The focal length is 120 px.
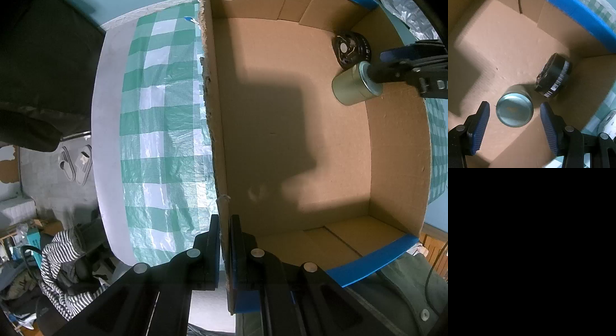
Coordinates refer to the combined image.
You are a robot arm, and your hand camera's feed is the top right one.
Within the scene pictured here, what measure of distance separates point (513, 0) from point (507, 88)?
0.14m

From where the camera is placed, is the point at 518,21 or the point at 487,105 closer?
the point at 487,105

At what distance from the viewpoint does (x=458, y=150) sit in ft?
0.17

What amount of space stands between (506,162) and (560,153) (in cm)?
13.4

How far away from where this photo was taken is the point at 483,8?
175 mm

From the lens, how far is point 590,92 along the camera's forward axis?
0.12m

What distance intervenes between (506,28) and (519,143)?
18.8 cm

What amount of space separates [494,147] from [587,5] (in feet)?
1.07

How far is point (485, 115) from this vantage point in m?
0.10

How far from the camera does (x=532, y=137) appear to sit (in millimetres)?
163

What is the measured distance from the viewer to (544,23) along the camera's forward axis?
16.0cm

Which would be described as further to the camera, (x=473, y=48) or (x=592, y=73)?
(x=473, y=48)

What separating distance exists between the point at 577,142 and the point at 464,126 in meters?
0.08

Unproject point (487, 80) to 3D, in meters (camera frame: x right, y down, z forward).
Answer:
(-0.072, -0.006, 0.193)

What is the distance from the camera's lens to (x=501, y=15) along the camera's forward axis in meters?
0.18

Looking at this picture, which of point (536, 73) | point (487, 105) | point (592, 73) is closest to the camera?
point (487, 105)

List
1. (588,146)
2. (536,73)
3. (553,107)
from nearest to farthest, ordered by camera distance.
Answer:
(588,146) < (553,107) < (536,73)

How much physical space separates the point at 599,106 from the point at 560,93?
0.10 meters

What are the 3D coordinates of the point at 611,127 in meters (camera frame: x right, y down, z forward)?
(0.160, 0.089, 0.198)

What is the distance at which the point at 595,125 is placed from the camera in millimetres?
217

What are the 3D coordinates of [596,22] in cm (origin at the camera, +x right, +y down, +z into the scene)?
(5.7, -5.0, 8.5)

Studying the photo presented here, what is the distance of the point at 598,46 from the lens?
0.12 metres

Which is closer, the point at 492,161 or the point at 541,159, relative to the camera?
the point at 541,159
